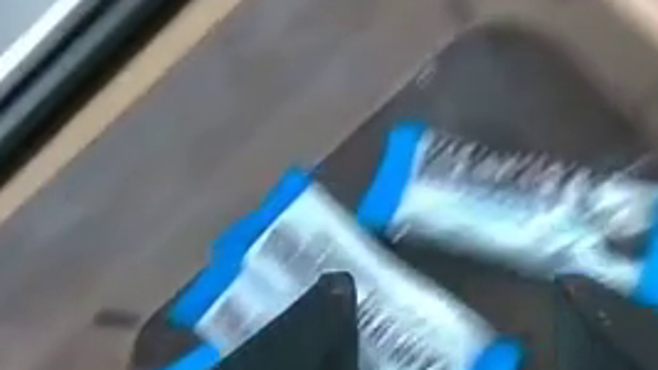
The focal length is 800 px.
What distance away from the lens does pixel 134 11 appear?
0.277 meters

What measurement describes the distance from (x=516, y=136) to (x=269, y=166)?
80 mm

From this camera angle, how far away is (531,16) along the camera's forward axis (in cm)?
24.6

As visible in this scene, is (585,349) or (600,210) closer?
(585,349)

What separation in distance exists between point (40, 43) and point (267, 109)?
0.085m

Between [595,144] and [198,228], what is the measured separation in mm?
130

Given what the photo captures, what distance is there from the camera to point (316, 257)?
22.4 centimetres

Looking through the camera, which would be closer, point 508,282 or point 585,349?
point 585,349

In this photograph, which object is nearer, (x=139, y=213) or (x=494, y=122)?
(x=494, y=122)

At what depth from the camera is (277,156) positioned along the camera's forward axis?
0.264 metres

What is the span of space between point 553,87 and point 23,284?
0.192 metres

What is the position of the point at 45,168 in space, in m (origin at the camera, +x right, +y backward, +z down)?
(-0.101, -0.292, -0.006)

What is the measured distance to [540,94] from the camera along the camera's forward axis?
24.1 cm

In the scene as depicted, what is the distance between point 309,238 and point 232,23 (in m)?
0.094

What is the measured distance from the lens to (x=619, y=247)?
0.210 m

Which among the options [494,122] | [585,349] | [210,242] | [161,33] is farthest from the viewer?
[161,33]

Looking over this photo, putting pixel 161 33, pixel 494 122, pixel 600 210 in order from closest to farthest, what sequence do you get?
pixel 600 210, pixel 494 122, pixel 161 33

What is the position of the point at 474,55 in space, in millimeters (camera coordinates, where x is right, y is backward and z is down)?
(46, -250, -41)

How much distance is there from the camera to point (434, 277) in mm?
234

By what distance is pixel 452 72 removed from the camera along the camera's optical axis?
0.824 ft

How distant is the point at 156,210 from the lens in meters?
0.275

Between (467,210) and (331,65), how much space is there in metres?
0.073

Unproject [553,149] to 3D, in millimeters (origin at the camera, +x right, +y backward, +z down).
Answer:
(68, -237, -11)
